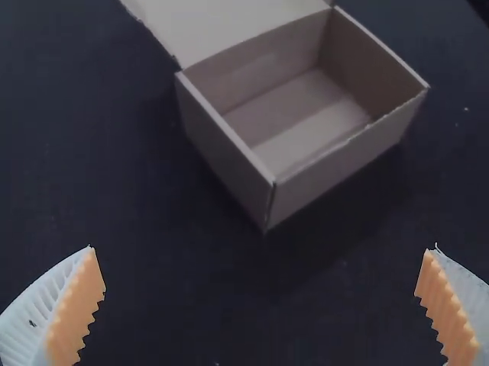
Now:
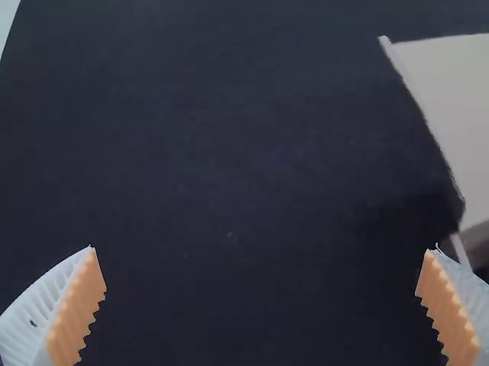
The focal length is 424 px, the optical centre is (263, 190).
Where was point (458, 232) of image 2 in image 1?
[181, 69]
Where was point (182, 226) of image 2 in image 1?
[14, 156]
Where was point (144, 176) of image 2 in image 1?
out of view
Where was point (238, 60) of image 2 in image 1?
[42, 41]
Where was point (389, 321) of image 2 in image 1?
[170, 172]
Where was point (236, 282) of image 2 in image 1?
[53, 179]
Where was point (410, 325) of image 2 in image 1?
[190, 171]
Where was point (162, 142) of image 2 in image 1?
out of view
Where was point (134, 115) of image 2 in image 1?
out of view
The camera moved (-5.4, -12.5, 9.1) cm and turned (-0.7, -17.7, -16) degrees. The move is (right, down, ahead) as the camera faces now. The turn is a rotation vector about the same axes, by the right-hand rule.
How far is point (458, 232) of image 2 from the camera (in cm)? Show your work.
Same point in image 1: (181, 69)
Lens distortion: too large to triangulate
Depth ≈ 22.6 cm
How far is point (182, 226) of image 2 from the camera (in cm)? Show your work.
Same point in image 1: (14, 156)
Lens distortion: too large to triangulate
Depth ≈ 34.0 cm
